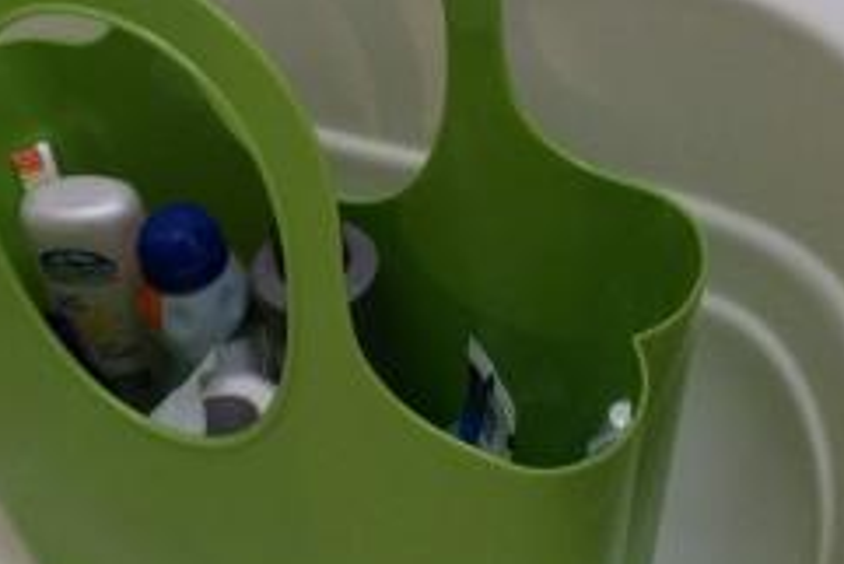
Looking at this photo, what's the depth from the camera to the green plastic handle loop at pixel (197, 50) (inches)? roughly 25.9 inches
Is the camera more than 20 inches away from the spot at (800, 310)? yes
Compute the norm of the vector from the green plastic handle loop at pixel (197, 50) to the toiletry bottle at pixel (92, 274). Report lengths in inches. roughly 7.5 inches
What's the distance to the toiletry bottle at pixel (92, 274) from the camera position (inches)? roughly 32.4 inches
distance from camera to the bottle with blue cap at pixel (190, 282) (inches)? roughly 31.0 inches
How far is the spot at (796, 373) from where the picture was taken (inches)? roughly 32.5 inches
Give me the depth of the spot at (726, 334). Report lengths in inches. roughly 33.9 inches
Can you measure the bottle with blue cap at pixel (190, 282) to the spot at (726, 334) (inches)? roughly 9.5 inches
